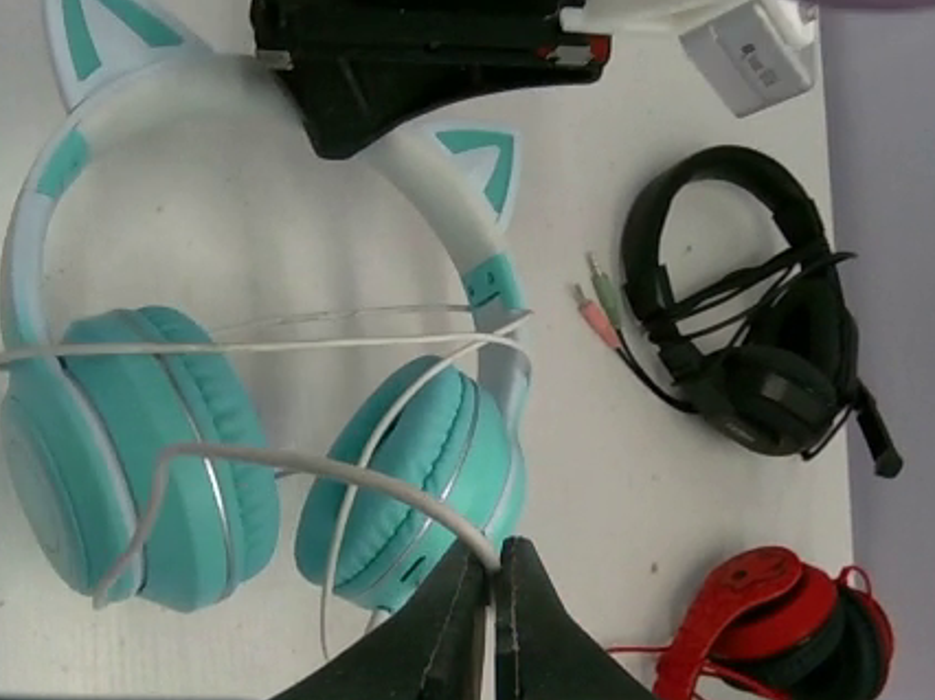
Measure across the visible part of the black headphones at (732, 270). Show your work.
Actual size ≈ 19.2 cm
Edges: (706, 152), (775, 456)
Apparent size = √((775 - 706)² + (456 - 152)²) = 312 px
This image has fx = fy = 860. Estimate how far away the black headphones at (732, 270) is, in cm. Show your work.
Distance from the camera = focal length · actual size / apparent size = 860 · 19.2 / 312 = 52.9 cm
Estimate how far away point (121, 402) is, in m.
0.223
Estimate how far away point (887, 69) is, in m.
0.631
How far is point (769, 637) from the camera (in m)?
0.492
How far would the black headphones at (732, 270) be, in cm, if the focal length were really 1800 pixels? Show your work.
Distance from the camera = focal length · actual size / apparent size = 1800 · 19.2 / 312 = 110.8 cm
